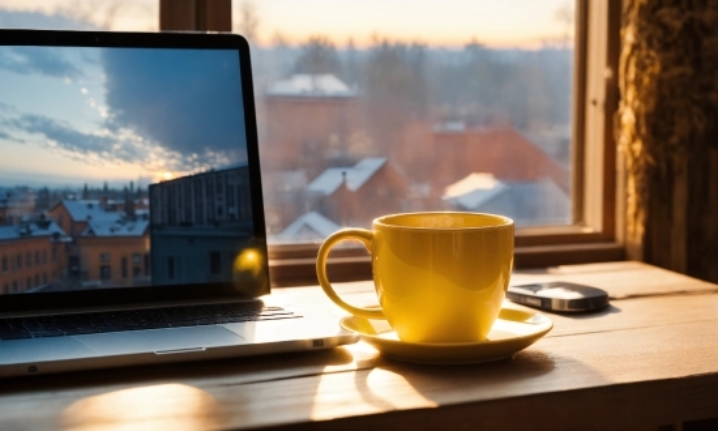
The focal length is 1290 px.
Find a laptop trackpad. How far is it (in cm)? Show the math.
Position in the image: (159, 340)
Endpoints: (75, 338), (243, 338)
Span in the image = 243 - 75 = 168 px
Real span: about 11.5 cm
Distance = focal length * real span / span in the image = 1290 * 11.5 / 168 = 88.3 cm
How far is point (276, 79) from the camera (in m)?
1.225
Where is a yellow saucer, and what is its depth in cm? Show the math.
Position in the image: (454, 353)
Endpoints: (342, 327), (551, 327)
Span in the image = 551 - 342 = 209 px
Real span: about 14.0 cm
Distance = focal length * real span / span in the image = 1290 * 14.0 / 209 = 86.4 cm
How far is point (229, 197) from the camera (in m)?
1.037
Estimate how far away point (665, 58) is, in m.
1.223
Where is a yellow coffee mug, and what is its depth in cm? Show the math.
Position in the image: (432, 273)
Endpoints: (317, 268), (508, 276)
Span in the image = sqrt((508 - 317)^2 + (276 - 268)^2) = 191 px
Real span: about 12.8 cm
Distance = focal length * real span / span in the image = 1290 * 12.8 / 191 = 86.5 cm
